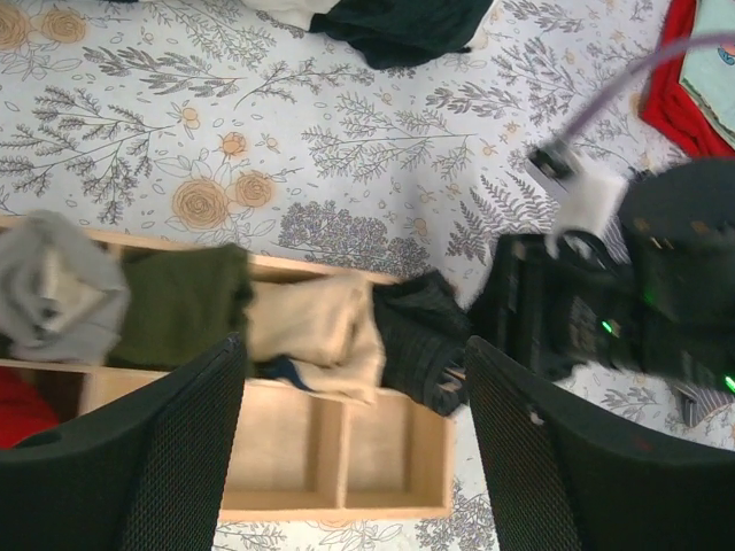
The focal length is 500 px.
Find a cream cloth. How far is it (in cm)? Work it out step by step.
Pixel: (312, 318)
Endpoints: (315, 279), (315, 390)
Span in the image = 390 - 279 = 111 px
Real span ≈ 6.7 cm
Depth = focal length · real span / span in the image = 500 · 6.7 / 111 = 30.2 cm
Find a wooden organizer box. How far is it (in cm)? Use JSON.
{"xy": [335, 459], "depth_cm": 32.0}
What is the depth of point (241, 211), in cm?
37.2
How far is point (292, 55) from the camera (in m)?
0.41
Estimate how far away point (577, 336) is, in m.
0.29
